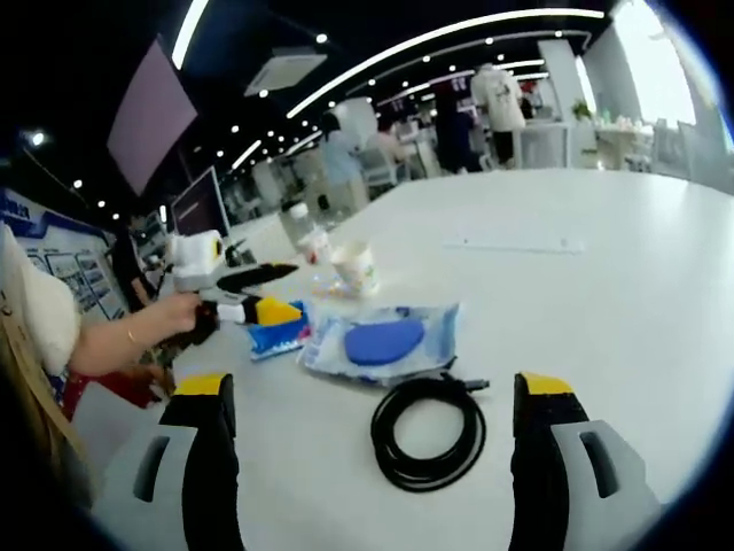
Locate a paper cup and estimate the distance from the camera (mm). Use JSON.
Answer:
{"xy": [357, 266], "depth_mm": 383}

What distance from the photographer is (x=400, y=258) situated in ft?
1.612

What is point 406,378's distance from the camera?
0.232 meters

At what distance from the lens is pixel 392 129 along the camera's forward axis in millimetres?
2875

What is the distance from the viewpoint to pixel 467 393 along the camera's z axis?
0.197 metres

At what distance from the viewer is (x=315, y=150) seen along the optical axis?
4.590 metres

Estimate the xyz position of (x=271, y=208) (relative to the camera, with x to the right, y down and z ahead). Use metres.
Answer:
(-2.161, -1.341, 4.810)

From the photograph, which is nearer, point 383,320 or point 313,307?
point 383,320

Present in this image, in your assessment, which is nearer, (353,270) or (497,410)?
(497,410)

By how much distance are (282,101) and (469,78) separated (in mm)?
3303

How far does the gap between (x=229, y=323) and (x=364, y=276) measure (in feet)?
1.255

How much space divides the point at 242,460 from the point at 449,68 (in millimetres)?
6113

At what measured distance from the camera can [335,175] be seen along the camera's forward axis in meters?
2.932

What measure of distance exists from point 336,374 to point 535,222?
469 mm

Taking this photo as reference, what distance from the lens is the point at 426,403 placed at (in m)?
0.214

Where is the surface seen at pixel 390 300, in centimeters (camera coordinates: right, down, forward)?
(3.0, 4.7, 38.6)

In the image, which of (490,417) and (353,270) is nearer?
(490,417)

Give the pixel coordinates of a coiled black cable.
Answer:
[428,431]

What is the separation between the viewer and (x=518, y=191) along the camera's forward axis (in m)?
0.588
